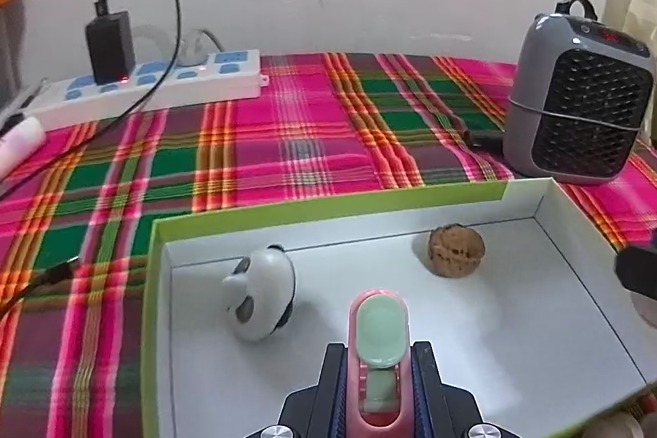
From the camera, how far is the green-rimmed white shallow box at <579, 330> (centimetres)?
21.1 centimetres
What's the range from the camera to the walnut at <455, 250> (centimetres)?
21.3 centimetres
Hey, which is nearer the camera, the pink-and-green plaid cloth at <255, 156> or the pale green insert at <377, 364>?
the pale green insert
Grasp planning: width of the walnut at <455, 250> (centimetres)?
3.3 centimetres
